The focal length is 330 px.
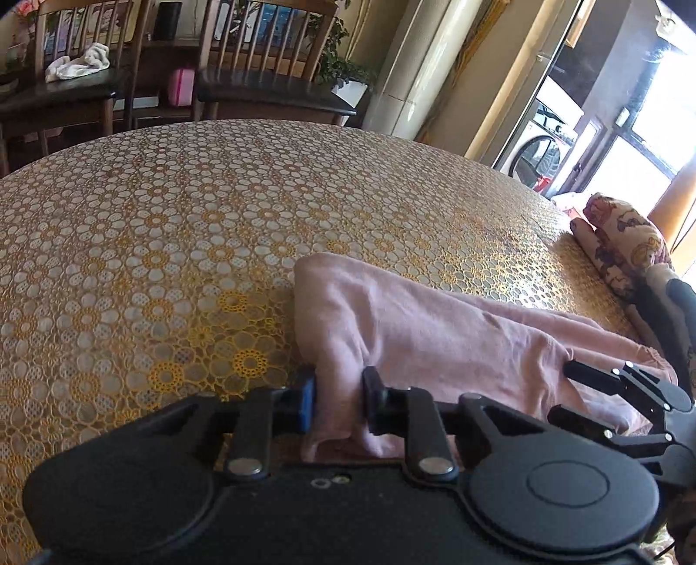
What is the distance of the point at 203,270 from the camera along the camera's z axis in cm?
20.3

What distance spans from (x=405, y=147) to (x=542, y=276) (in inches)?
12.81

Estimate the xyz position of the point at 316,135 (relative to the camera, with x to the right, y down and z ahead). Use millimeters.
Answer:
(-37, -237, 433)

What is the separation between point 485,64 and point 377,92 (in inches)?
24.06

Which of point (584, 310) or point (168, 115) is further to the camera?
point (168, 115)

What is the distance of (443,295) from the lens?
199 millimetres

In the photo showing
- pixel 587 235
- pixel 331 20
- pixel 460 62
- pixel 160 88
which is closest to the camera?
pixel 587 235

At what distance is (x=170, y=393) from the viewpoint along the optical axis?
0.470ft

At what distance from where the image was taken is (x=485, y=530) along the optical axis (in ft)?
0.151

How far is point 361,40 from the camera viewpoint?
1.271 meters

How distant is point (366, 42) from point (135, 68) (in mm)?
1148

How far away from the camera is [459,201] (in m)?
0.434

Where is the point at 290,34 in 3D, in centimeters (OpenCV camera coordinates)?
(-25.4, -130.6, 119.8)

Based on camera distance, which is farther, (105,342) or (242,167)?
(242,167)

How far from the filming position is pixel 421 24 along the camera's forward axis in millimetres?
1109

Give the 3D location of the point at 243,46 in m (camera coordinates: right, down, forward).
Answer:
(-0.431, -1.104, 1.061)

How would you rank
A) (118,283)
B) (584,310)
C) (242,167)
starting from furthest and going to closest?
(584,310) > (242,167) > (118,283)

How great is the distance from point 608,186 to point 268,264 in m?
3.053

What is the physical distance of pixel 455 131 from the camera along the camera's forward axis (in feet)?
5.007

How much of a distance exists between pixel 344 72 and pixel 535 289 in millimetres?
1414

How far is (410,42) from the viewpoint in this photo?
1.193m

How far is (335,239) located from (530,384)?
0.627 feet
